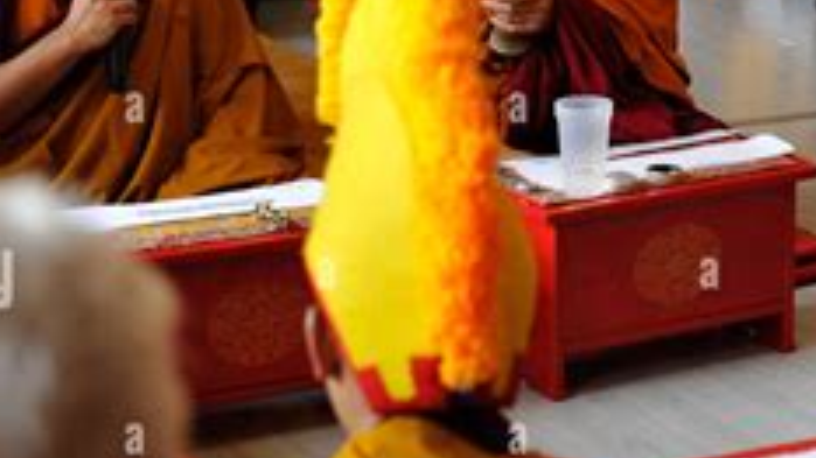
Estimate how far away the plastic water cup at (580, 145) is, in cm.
526.6
